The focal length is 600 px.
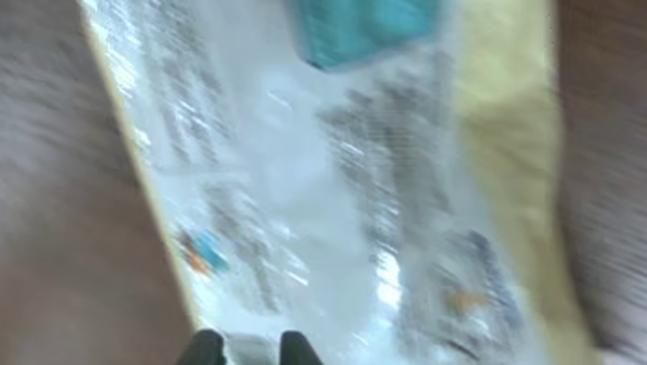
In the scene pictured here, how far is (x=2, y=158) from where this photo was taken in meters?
0.213

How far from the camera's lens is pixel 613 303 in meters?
0.176

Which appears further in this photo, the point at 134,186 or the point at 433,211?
the point at 134,186

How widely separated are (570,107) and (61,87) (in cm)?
15.4

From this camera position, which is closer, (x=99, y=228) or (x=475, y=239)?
(x=475, y=239)

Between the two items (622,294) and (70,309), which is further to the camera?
(70,309)

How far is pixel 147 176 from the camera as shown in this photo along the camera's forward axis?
0.622 feet

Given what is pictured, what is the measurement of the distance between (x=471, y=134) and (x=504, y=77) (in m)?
0.016

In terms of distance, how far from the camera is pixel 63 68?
0.615ft

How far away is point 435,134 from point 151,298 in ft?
0.424

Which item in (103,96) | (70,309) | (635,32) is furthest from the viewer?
(70,309)

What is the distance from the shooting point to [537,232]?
0.170 meters

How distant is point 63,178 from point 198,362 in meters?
0.154

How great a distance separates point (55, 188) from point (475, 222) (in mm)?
148

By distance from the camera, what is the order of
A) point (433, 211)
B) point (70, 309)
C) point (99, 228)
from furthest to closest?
point (70, 309) → point (99, 228) → point (433, 211)

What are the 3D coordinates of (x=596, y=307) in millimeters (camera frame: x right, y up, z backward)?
(75, -34, -178)

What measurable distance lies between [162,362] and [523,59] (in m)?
0.178

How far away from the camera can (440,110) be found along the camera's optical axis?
0.509ft

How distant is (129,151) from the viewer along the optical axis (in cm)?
19.6

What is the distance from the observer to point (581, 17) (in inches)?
5.68

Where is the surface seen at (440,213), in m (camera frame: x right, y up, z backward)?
(0.031, -0.008, -0.167)

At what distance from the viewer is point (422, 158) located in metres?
0.161

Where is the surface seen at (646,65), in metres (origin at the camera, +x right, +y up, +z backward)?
(0.074, 0.027, -0.146)
